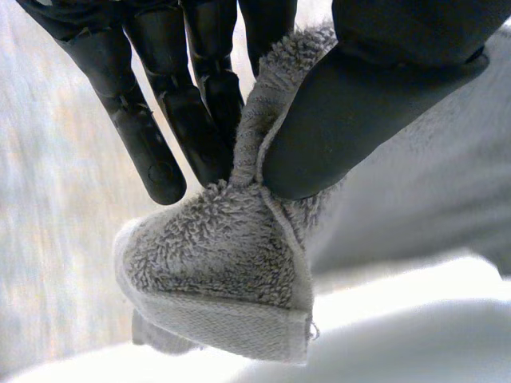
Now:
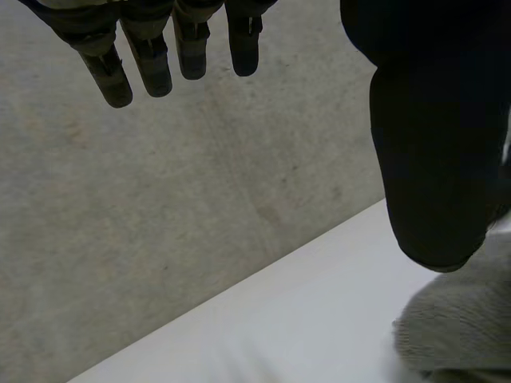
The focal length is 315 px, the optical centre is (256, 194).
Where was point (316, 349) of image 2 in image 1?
out of view
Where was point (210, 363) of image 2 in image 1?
out of view
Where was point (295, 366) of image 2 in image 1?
out of view
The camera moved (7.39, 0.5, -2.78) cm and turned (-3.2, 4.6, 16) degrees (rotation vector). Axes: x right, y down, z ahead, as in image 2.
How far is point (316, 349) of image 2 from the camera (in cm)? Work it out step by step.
Same point in image 1: out of view, so can't triangulate
Depth ≈ 37.8 cm
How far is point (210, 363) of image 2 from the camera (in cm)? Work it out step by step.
Same point in image 1: out of view, so can't triangulate
Depth ≈ 43.7 cm
